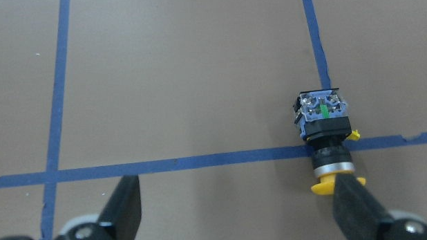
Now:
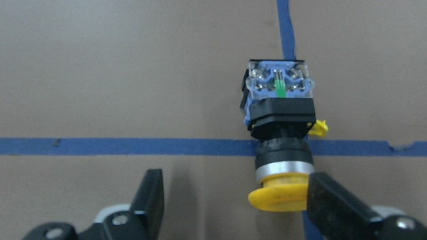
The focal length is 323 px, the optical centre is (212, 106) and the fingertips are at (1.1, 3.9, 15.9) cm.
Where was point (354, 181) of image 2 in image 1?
[380, 167]
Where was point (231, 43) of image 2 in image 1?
[280, 72]
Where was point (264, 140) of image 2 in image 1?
[318, 149]
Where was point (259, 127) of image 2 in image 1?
[313, 140]
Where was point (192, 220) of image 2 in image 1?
[272, 205]
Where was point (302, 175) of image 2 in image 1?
[347, 171]
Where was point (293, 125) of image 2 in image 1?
[336, 136]
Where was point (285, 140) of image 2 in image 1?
[333, 148]
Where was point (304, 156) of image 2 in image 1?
[347, 158]
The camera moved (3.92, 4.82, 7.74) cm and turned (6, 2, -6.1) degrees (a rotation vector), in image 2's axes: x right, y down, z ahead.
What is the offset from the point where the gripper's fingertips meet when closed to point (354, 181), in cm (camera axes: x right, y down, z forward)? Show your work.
Match in image 1: (380, 167)
Lens distortion: small
Corrected for the turn = (380, 167) rotated by (-6, -2, 6.1) degrees = (361, 219)
Shift in y = 219 - 181 = 38 px
Pixels from centre = 219 - 106 = 113 px
Depth = (focal length × move down - pixels from centre × move ahead) / shift = (323 × 4.82 - 113 × 7.74) / 38 = (1556.86 - 874.62) / 38 = 682.24 / 38 = 18.0 cm
Right of the camera = (x - centre x) × depth / focal length = (354 - 212) × 18.0 / 323 = 7.9 cm
Down from the camera = (y - centre y) × depth / focal length = (181 - 106) × 18.0 / 323 = 4.2 cm
From the fingertips = (right, down, depth) - fingertips = (7.9, 4.2, 18.0) - (1.1, 3.9, 15.9) = (6.8, 0.3, 2.1) cm
Would the fingertips close on that exact spot? no
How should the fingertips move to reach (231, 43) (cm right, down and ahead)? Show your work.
Match in image 1: (280, 72)
Lens distortion: small
Corrected for the turn = (280, 72) rotated by (-6, -2, 6.1) degrees = (269, 113)
Shift in y = 113 - 43 = 70 px
Pixels from centre = 113 - 106 = 7 px
Depth = (focal length × move down - pixels from centre × move ahead) / shift = (323 × 4.82 - 7 × 7.74) / 70 = (1556.86 - 54.18) / 70 = 1502.68 / 70 = 21.5 cm
Right of the camera = (x - centre x) × depth / focal length = (231 - 212) × 21.5 / 323 = 1.3 cm
Down from the camera = (y - centre y) × depth / focal length = (43 - 106) × 21.5 / 323 = -4.2 cm
From the fingertips = (right, down, depth) - fingertips = (1.3, -4.2, 21.5) - (1.1, 3.9, 15.9) = (0.2, -8.1, 5.6) cm
Would the fingertips close on that exact spot? no
